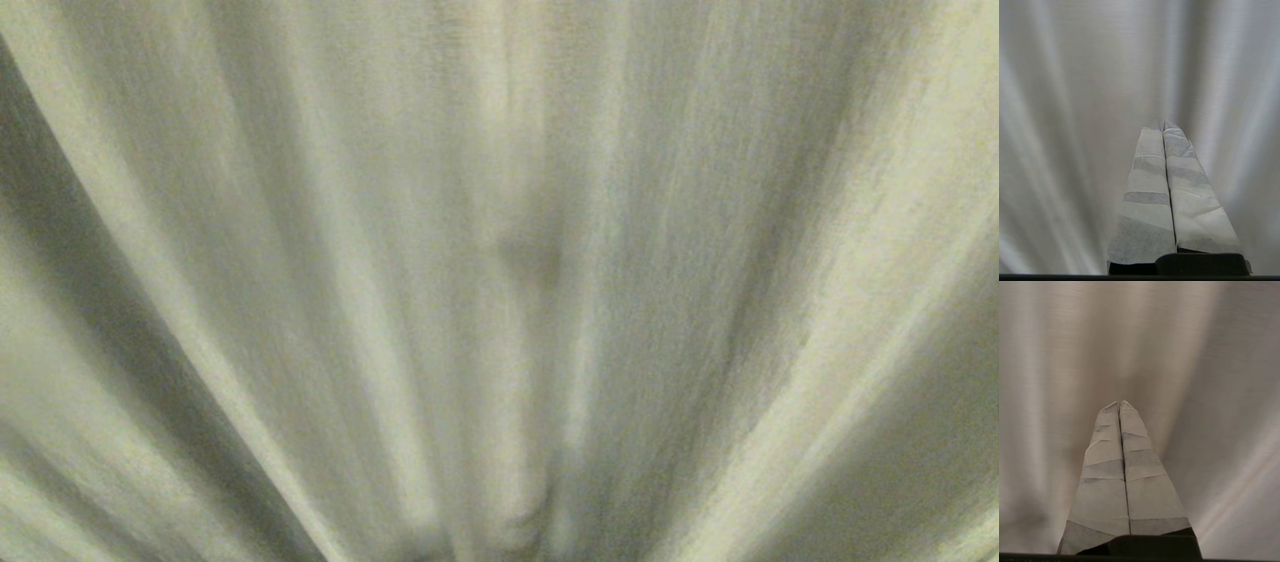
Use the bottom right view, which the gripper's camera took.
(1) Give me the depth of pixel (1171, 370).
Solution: 151 mm
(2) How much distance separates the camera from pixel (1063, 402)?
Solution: 149 mm
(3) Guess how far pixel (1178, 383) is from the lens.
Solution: 157 mm
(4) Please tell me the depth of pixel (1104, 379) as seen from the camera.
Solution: 146 mm
